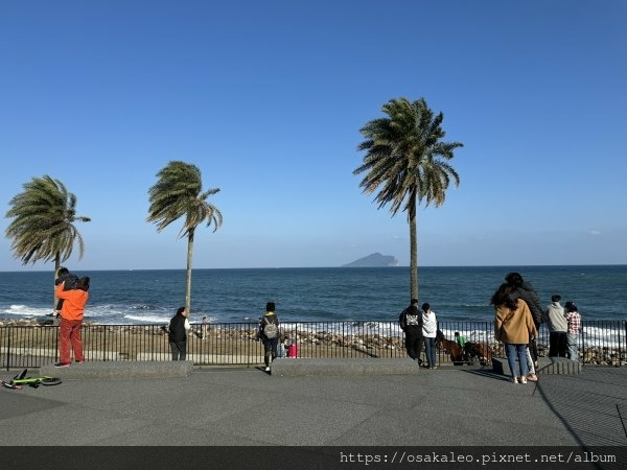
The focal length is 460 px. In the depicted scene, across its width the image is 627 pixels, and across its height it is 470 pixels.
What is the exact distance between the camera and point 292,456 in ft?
16.2

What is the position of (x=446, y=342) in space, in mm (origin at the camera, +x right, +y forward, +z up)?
(4949, 16906, -3978)

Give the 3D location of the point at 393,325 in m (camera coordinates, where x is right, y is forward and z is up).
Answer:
(6.47, 36.84, -7.32)

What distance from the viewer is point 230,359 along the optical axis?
57.0 ft

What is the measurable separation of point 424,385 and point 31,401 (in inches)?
259

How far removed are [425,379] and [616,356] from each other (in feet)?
51.0

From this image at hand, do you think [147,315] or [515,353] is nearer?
[515,353]

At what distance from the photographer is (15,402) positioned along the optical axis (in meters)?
7.21

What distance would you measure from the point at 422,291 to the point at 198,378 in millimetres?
73488

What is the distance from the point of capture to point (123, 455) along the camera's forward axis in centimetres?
498

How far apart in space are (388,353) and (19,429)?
1825 centimetres

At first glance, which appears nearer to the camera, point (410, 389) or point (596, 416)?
point (596, 416)

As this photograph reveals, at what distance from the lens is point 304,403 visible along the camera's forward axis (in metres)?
7.02

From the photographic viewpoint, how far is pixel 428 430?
5719mm

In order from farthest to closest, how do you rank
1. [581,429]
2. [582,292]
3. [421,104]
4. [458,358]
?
[582,292], [421,104], [458,358], [581,429]

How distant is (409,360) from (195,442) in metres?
5.13

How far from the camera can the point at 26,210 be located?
2431cm

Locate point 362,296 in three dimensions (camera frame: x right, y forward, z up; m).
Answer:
(7.92, 74.19, -9.96)

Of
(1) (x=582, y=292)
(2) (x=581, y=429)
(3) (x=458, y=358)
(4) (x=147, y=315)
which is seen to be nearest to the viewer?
(2) (x=581, y=429)

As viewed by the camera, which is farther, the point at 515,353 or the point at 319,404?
the point at 515,353

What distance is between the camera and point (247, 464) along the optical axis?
4.73 meters

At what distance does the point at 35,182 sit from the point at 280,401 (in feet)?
76.9

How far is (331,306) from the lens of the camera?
59375 millimetres
